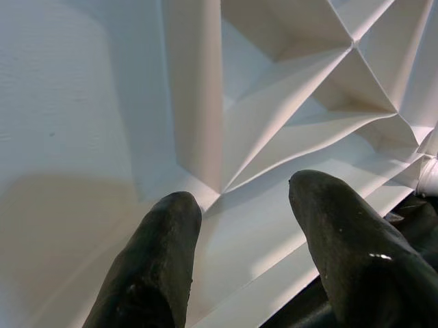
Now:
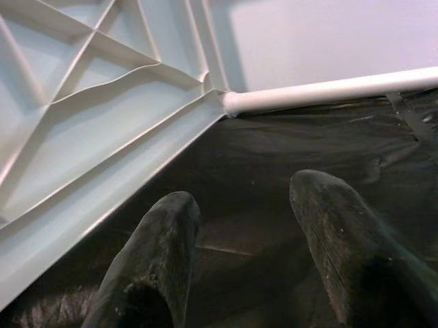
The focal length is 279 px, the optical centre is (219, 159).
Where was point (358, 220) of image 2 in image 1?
on the gripper
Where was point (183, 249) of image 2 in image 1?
on the gripper
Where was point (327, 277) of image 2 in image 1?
on the gripper
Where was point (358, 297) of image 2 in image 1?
on the gripper
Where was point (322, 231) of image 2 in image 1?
on the gripper
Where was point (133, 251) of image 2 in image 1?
on the gripper
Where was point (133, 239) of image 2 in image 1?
on the gripper
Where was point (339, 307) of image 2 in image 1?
on the gripper
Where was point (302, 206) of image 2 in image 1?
on the gripper
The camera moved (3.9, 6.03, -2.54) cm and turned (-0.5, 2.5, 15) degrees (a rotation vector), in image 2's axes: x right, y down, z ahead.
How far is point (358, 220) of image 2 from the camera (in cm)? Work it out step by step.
In image 1: it moves with the camera, so can't triangulate
Estimated depth: about 6.5 cm
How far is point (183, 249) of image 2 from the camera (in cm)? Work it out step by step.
In image 1: it moves with the camera, so can't triangulate
Estimated depth: about 7.6 cm
